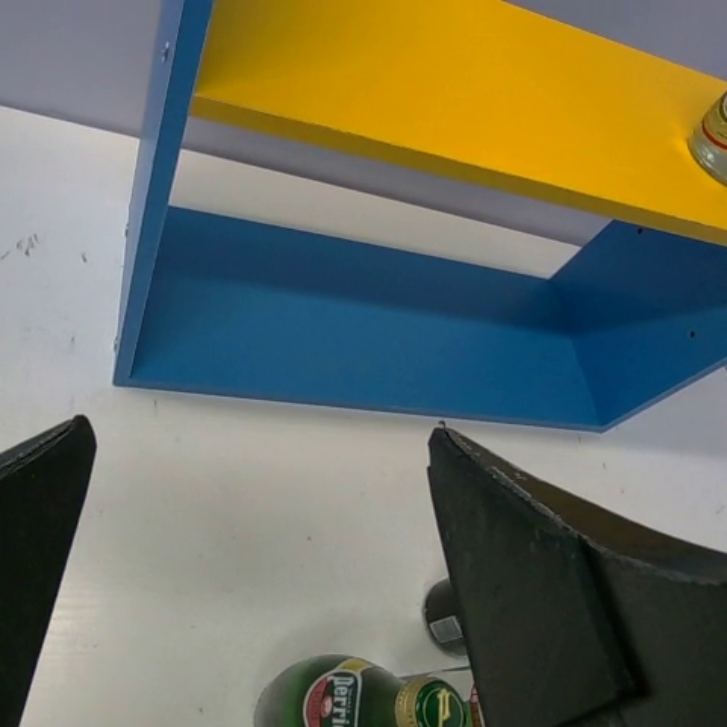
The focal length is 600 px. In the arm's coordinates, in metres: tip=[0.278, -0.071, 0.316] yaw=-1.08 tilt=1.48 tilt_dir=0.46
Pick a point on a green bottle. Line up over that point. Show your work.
Green bottle: pixel (333, 702)
Spot straight below the gripper: (120, 637)
Offset right in the image ~ 0.100 m
Offset up in the image ~ -0.042 m
Image right, in the arm's axes = (cos(yaw), sin(yaw)) = (cos(-1.08), sin(-1.08)) = (0.471, -0.882)
Image up, in the arm's axes = (-sin(yaw), cos(yaw)) = (0.882, 0.471)
Move = offset right * image right + offset up * image up = 0.100 * (0.471, -0.882) + (-0.042) * (0.882, 0.471) = (0.010, -0.108) m
New position = tip + move = (0.278, -0.071) + (0.010, -0.108) = (0.288, -0.179) m
Length of the move = sqrt(0.010**2 + (-0.108)**2) = 0.108 m
Already lined up (within 0.02 m)? 0.108 >= 0.02, so no
